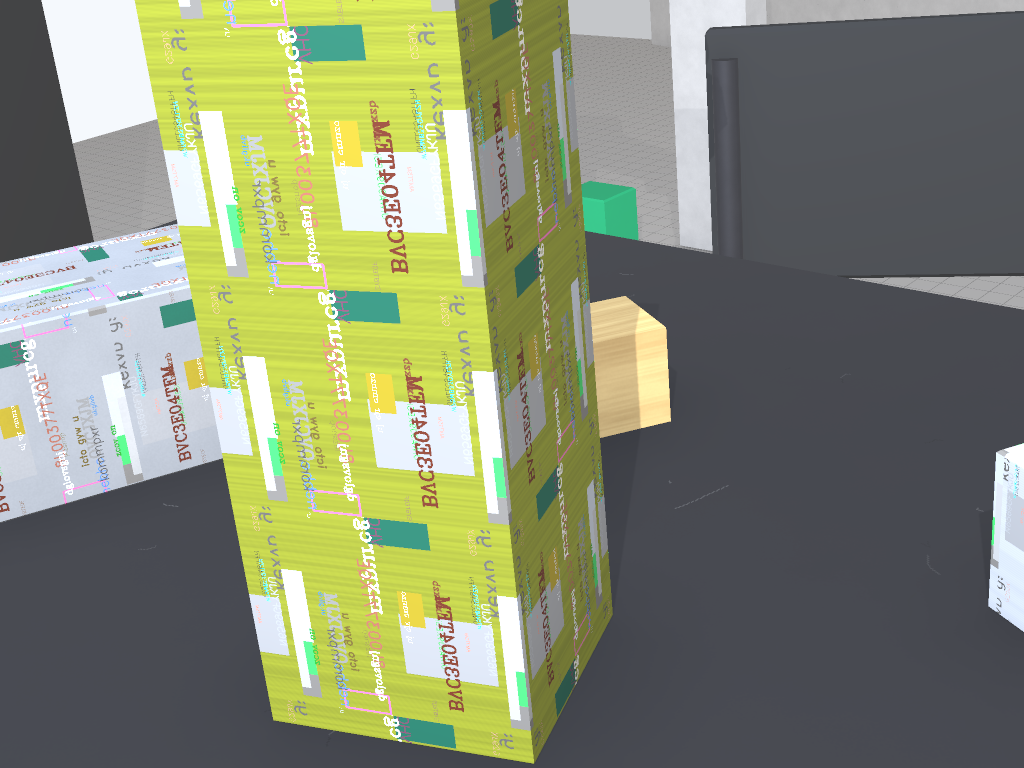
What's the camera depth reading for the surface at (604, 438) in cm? 51.9
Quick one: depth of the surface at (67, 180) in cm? 274.7
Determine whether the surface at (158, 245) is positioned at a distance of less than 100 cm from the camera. yes
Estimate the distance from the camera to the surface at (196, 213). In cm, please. 32.3
